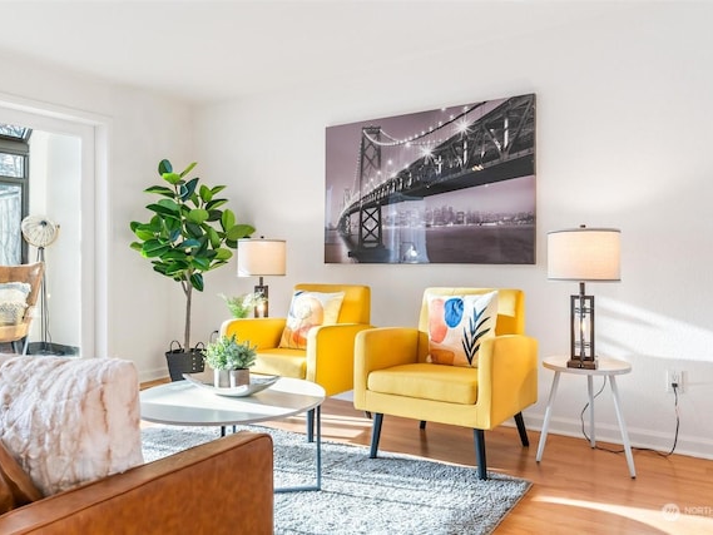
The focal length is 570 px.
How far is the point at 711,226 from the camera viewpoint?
116 inches

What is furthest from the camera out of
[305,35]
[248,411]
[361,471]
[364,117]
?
[364,117]

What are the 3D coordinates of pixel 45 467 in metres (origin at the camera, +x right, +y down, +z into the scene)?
(-0.55, 0.36, 1.01)

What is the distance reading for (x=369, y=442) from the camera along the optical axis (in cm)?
313

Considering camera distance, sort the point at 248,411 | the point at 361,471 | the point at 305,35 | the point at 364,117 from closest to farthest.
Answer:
the point at 248,411
the point at 361,471
the point at 305,35
the point at 364,117

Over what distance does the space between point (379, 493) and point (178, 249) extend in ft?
8.87

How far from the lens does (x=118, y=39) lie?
3582 mm

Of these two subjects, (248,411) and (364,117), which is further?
(364,117)

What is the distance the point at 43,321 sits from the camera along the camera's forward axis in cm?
419

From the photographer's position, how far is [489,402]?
2.50m

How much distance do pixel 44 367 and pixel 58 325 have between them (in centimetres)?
362

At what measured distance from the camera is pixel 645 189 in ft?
10.2

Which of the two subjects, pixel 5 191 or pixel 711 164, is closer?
pixel 711 164

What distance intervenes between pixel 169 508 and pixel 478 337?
2136 mm

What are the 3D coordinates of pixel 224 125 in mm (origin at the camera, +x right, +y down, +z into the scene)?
(-1135, -1222, 4935)

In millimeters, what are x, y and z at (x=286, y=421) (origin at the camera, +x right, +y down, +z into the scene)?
(-436, 957, 3554)

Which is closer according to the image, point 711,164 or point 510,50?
point 711,164

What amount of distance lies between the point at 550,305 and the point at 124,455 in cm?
283

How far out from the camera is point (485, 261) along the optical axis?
3.59 m

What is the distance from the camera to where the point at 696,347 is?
9.78ft

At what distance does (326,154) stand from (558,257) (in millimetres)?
2079

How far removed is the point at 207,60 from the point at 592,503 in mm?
3517

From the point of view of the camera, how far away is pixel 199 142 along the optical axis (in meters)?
5.11
